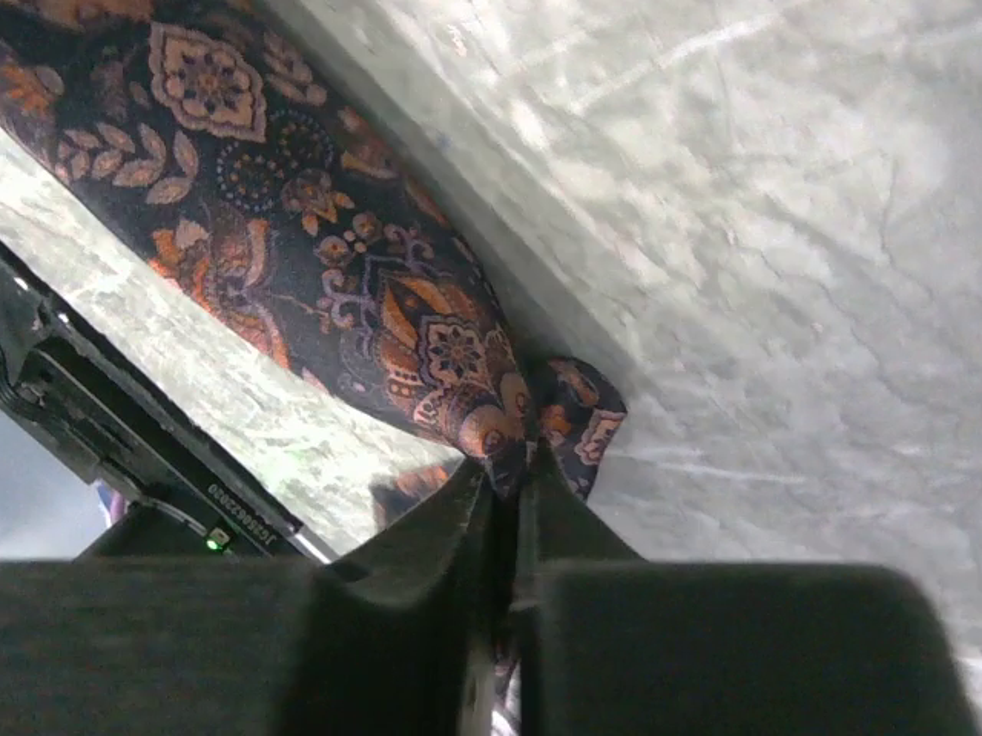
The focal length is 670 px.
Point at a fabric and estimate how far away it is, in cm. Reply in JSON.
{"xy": [155, 95], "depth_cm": 11.9}
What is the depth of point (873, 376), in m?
0.122
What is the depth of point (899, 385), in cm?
12.1
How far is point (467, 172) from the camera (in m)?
0.132
